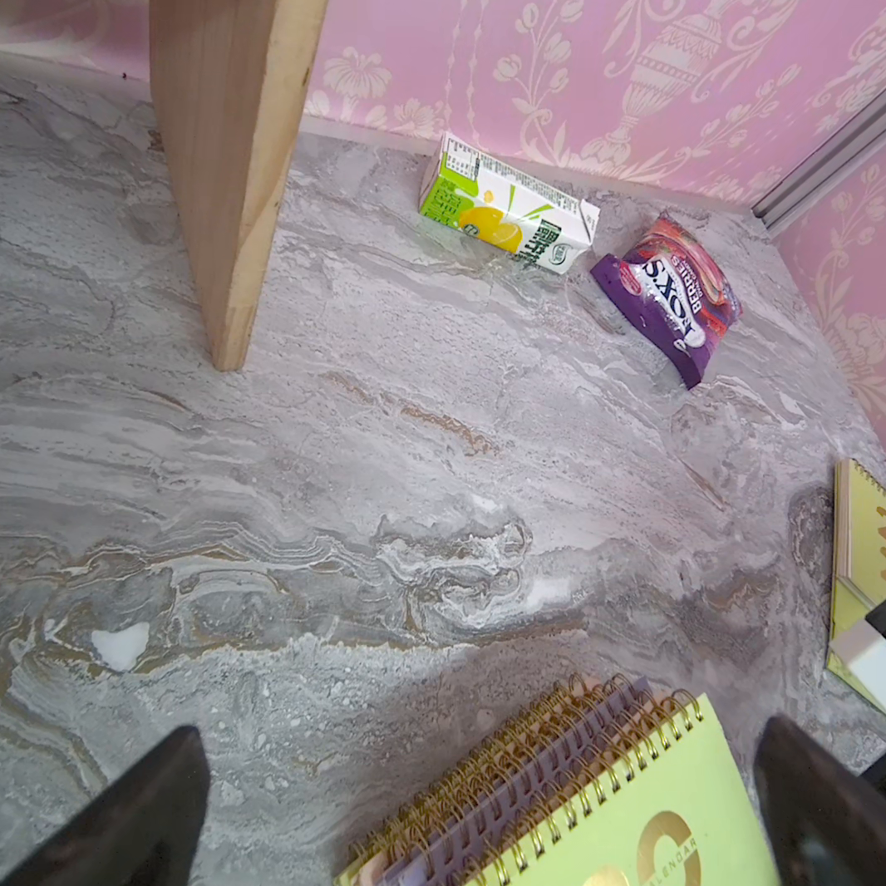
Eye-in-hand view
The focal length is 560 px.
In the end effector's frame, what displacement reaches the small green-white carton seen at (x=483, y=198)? 0.1 cm to the left / 4.5 cm up / 37.8 cm forward
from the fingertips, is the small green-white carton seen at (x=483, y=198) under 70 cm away yes
